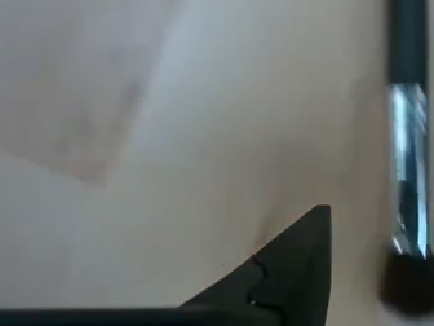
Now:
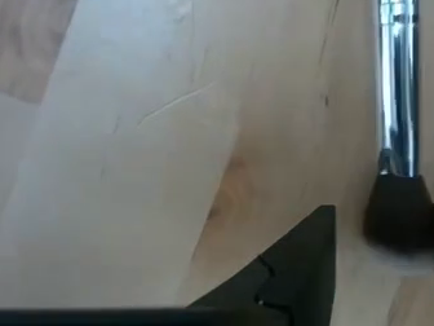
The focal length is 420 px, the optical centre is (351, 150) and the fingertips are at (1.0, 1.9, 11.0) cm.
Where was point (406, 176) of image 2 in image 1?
[419, 257]
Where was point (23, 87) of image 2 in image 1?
[91, 173]
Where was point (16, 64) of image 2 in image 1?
[84, 155]
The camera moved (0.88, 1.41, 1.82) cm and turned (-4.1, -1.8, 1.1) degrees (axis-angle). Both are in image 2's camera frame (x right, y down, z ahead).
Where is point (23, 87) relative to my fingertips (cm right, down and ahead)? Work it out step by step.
Match in image 1: (91, 173)
Lens distortion: small
Corrected for the turn = (91, 173) rotated by (4.1, 1.8, -1.1) degrees = (110, 148)
Disparity in x = 110 - 23 = 87 px
Pixels from centre = 110 - 351 = -241 px
Depth = (focal length * move right - pixels from centre * move ahead) / disparity = (420 * 0.88 - (-241) * 1.82) / 87 = (369.6 - (-438.62)) / 87 = 808.22 / 87 = 9.3 cm
Right of the camera = (x - centre x) * depth / focal length = (23 - 351) * 9.3 / 420 = -7.3 cm
Down from the camera = (y - centre y) * depth / focal length = (87 - 150) * 9.3 / 420 = -1.4 cm
From the fingertips = (right, down, depth) - fingertips = (-7.3, -1.4, 9.3) - (1.0, 1.9, 11.0) = (-8.3, -3.3, -1.7) cm
Between the fingers? no
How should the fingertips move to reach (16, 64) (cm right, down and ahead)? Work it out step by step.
Match in image 1: (84, 155)
Lens distortion: small
Corrected for the turn = (84, 155) rotated by (4.1, 1.8, -1.1) degrees = (102, 130)
Disparity in x = 102 - 16 = 86 px
Pixels from centre = 102 - 351 = -249 px
Depth = (focal length * move right - pixels from centre * move ahead) / disparity = (420 * 0.88 - (-249) * 1.82) / 86 = (369.6 - (-453.18)) / 86 = 822.78 / 86 = 9.6 cm
Right of the camera ≈ -7.8 cm
Down from the camera ≈ -2.0 cm
From the fingertips = (right, down, depth) - fingertips = (-7.8, -2.0, 9.6) - (1.0, 1.9, 11.0) = (-8.8, -3.9, -1.4) cm
Between the fingers? no
